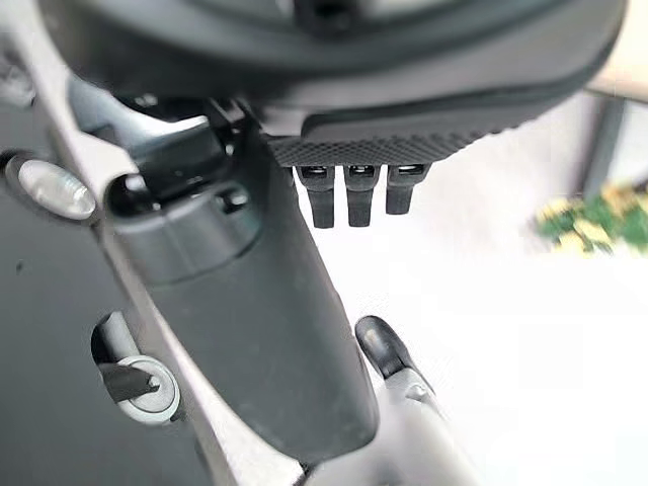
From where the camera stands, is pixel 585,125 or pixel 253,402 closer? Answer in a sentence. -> The nearer to the camera, of pixel 585,125 and pixel 253,402, is pixel 253,402.
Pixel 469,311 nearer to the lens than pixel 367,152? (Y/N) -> N
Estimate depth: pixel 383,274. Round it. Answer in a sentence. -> The depth of pixel 383,274 is 58 cm.
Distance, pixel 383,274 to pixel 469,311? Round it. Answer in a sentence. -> A straight line from pixel 383,274 to pixel 469,311 would be 16 cm long.
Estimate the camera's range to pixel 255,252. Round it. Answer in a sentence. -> The estimated depth of pixel 255,252 from the camera is 6 cm.
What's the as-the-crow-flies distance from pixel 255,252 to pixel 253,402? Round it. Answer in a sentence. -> The estimated distance from pixel 253,402 to pixel 255,252 is 5 cm.
